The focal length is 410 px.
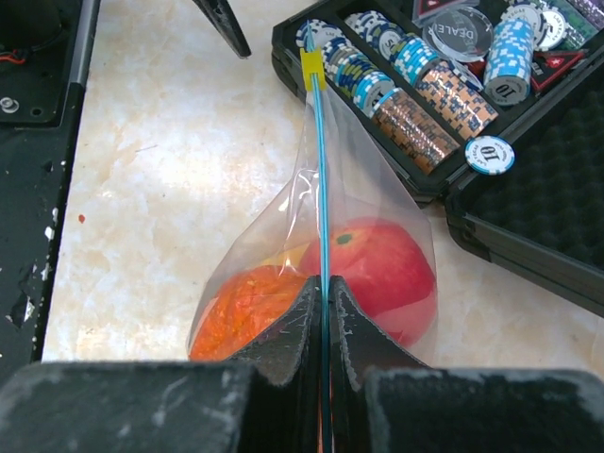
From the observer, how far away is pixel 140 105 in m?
0.395

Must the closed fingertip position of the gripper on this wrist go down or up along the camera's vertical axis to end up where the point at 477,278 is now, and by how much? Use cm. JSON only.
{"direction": "down", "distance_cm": 2.6}

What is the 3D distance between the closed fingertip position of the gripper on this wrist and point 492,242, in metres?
0.189

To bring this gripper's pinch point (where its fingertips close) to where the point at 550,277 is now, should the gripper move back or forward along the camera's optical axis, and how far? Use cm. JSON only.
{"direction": "forward", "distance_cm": 10.8}

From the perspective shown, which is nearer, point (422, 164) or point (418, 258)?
point (418, 258)

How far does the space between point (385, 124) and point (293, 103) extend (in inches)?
4.36

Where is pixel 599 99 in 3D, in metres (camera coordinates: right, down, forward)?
(0.282, -0.121, 0.360)

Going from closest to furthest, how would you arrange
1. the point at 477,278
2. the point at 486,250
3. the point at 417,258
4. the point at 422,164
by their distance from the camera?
the point at 417,258, the point at 486,250, the point at 422,164, the point at 477,278

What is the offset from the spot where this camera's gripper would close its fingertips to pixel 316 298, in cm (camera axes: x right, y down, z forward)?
(-0.5, 0.0, -2.7)

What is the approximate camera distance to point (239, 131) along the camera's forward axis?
0.391m

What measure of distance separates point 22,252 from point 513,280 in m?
0.417

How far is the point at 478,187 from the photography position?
1.069 ft

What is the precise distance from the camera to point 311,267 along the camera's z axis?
167mm

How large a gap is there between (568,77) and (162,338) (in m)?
0.426

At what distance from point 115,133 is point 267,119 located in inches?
5.40

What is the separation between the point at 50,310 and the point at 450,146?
1.112 ft

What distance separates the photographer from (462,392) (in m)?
0.032

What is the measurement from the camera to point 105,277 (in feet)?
1.122

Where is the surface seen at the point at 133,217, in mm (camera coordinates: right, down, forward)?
(-142, -8, 359)

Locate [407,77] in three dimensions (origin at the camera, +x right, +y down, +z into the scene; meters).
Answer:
(0.092, -0.130, 0.350)

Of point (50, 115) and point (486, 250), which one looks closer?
point (486, 250)

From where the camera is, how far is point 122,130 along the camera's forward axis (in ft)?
1.264

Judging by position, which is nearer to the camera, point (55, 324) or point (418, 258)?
point (418, 258)

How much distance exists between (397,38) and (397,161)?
12.0cm

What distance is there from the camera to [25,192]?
35.9 centimetres

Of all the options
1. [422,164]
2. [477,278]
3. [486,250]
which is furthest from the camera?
[477,278]

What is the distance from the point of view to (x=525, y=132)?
1.112 ft
